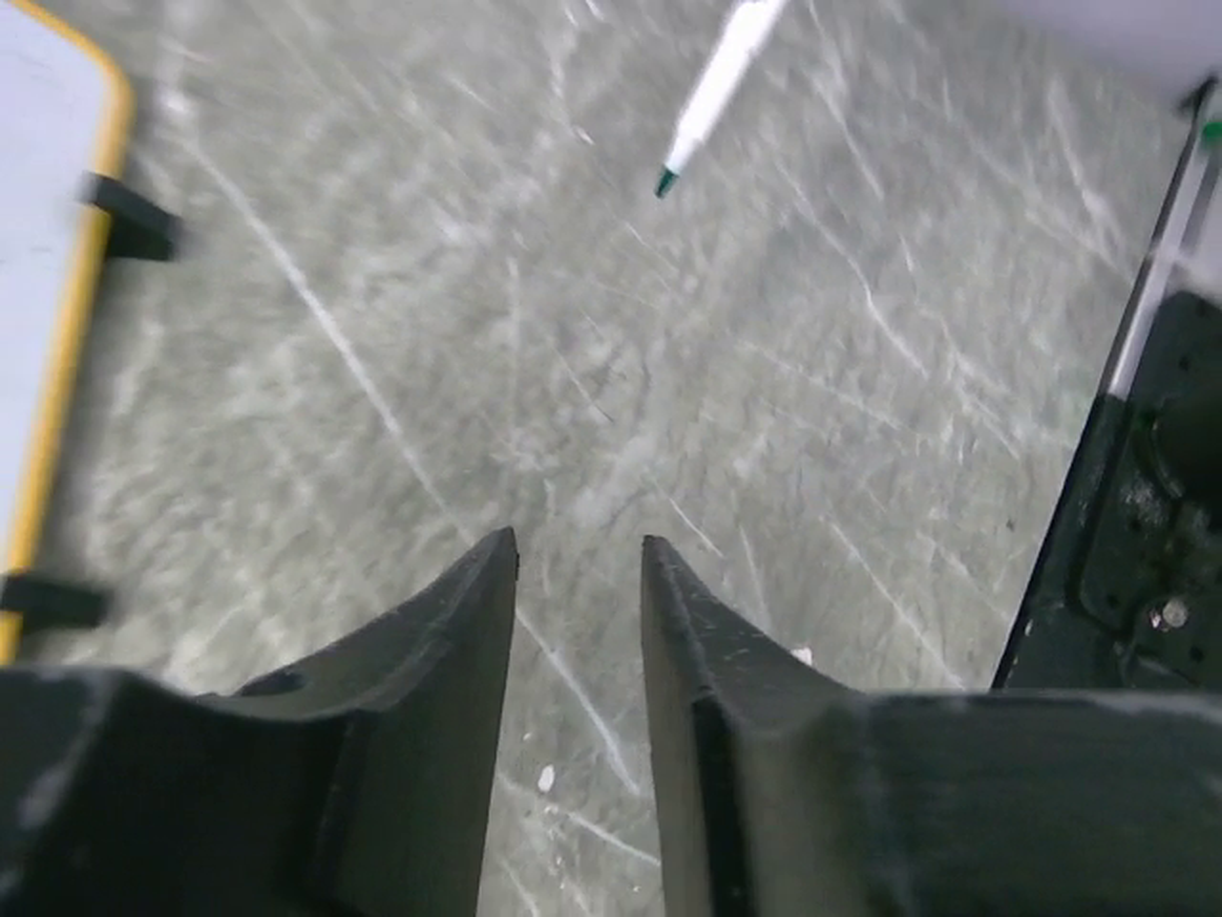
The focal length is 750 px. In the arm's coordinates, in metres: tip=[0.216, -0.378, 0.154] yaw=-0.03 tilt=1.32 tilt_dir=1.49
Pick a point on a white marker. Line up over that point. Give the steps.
White marker: pixel (745, 46)
Where the gripper would land: (530, 667)
Offset right in the image ≈ 0.028 m
Offset up in the image ≈ 0.101 m
Image right, in the arm's axes = (cos(yaw), sin(yaw)) = (cos(-0.03), sin(-0.03)) = (1.000, -0.030)
Image up, in the arm's axes = (-sin(yaw), cos(yaw)) = (0.030, 1.000)
Move = offset right × image right + offset up × image up = 0.028 × (1.000, -0.030) + 0.101 × (0.030, 1.000) = (0.031, 0.100) m
Goal = tip + move = (0.216, -0.378) + (0.031, 0.100) = (0.247, -0.278) m
Length of the move = √(0.031² + 0.100²) = 0.105 m
Lined up to begin with (within 0.02 m)? 0.105 ≥ 0.02, so no
